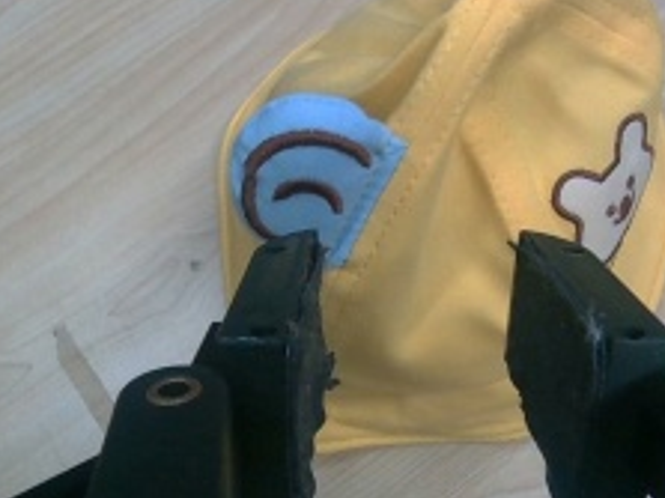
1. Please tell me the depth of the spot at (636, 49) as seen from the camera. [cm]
The distance from the camera to the spot at (636, 49) is 18.8 centimetres.
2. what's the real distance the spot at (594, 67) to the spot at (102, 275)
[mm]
The direct distance between the spot at (594, 67) and the spot at (102, 275) works out to 214 millimetres.
